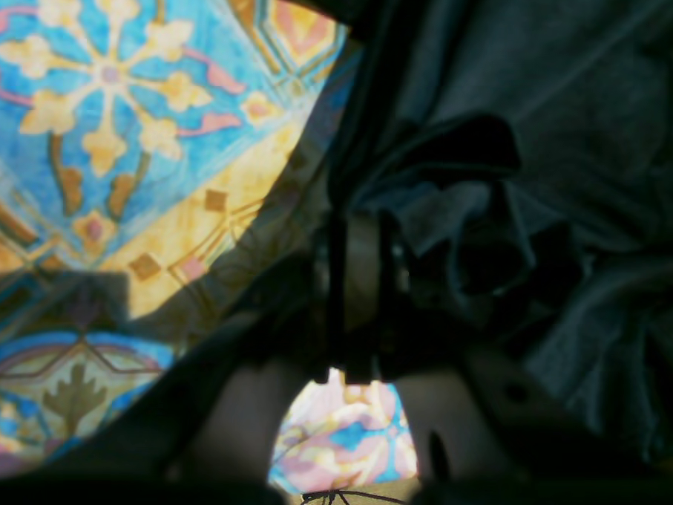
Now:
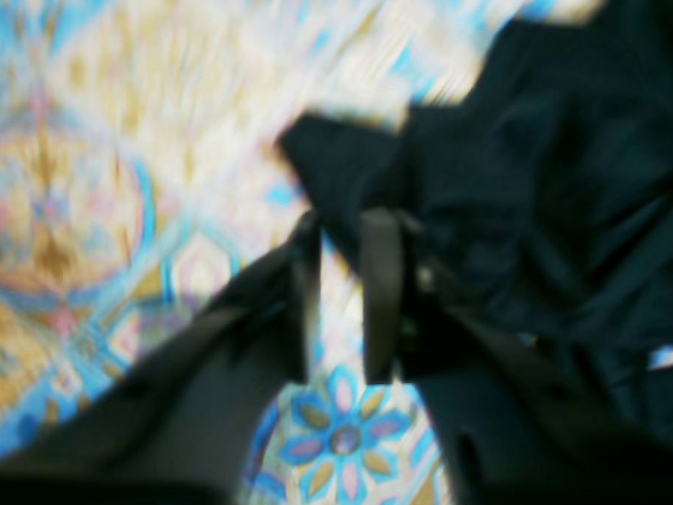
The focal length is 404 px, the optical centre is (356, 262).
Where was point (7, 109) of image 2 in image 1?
out of view
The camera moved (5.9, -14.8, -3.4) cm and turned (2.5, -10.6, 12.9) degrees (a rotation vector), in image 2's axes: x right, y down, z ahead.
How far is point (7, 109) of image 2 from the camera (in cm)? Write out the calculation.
Same point in image 1: out of view, so can't triangulate
Estimated depth ≈ 18.3 cm
